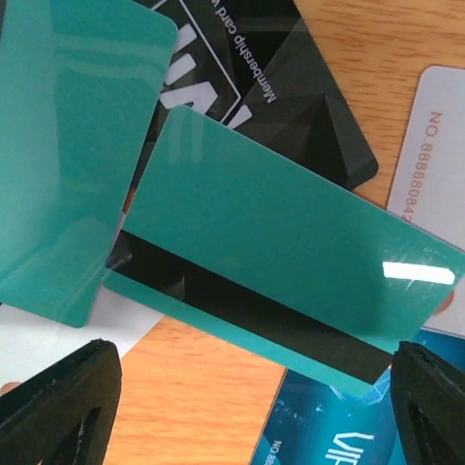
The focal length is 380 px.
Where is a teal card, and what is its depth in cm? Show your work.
Position in the image: (273, 241)
Opposite edges: (136, 192), (421, 323)
Span in pixels = √((421 - 136)² + (323 - 192)²) = 314 px
Real span ≈ 8.5 cm
Depth = focal length × real span / span in pixels = 380 × 8.5 / 314 = 10.3 cm
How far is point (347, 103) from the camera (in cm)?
8.6
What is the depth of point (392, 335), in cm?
10.8
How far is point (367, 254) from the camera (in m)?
0.099
